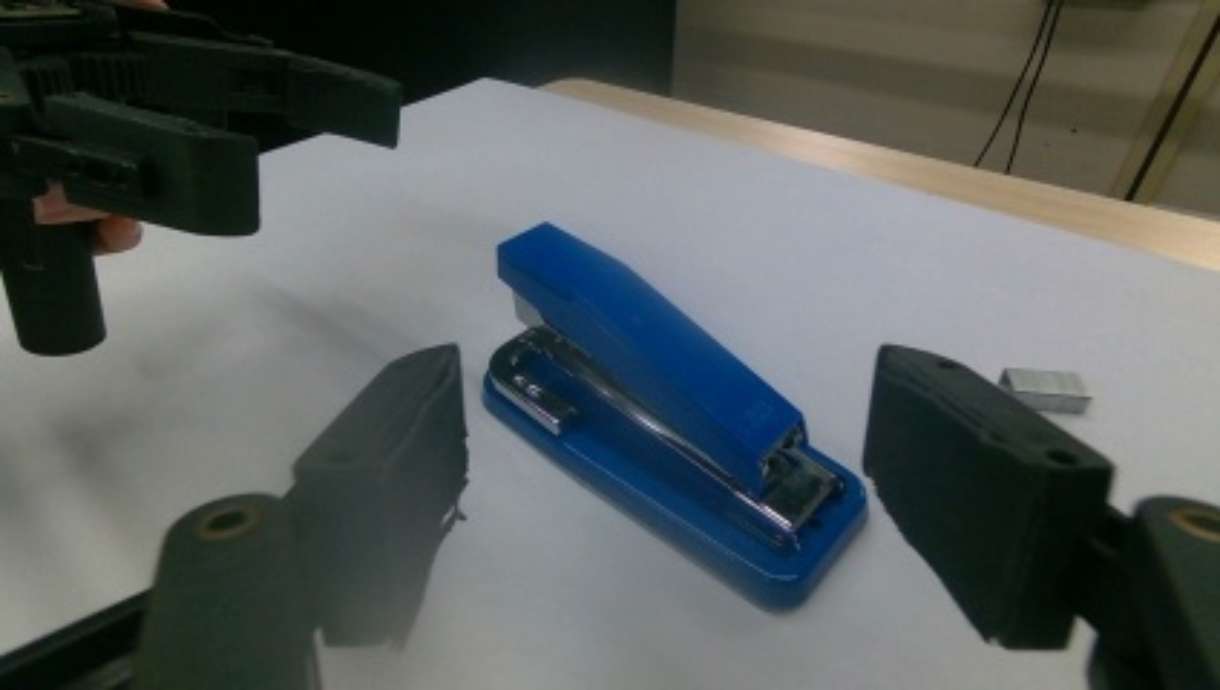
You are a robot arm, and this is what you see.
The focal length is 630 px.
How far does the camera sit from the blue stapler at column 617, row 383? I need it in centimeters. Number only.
19.8
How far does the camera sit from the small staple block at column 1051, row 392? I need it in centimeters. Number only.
20.8
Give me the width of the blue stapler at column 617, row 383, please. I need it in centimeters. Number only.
5.8
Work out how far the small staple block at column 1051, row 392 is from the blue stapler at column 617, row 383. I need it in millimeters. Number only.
146
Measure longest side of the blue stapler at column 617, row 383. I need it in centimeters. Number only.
12.8
